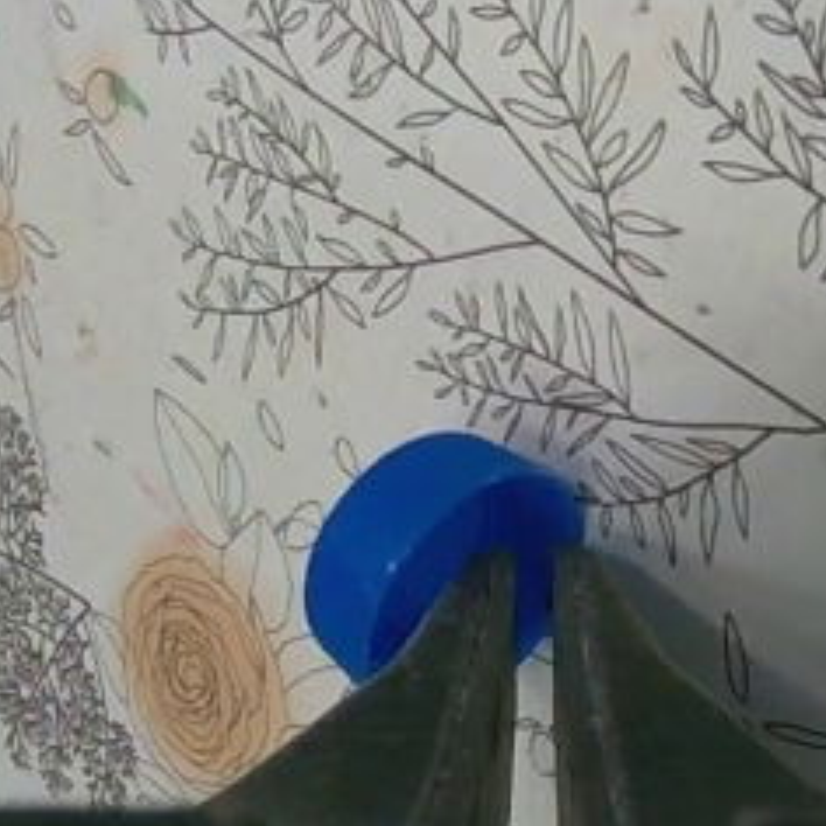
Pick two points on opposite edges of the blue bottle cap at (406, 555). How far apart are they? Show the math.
True size ≈ 3.0 cm
Edge pixels: (310, 571), (583, 528)
Size in pixels = √((583 − 310)² + (571 − 528)²) = 276 px
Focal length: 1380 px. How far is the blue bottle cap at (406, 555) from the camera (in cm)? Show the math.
Distance = focal length × true size ÷ size in pixels = 1380 × 3.0 ÷ 276 = 15.0 cm
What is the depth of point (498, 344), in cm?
16.0
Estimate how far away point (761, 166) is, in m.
0.13
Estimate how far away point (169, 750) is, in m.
0.22
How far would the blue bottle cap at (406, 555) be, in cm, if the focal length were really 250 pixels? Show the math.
Distance = focal length × true size ÷ size in pixels = 250 × 3.0 ÷ 276 = 2.7 cm
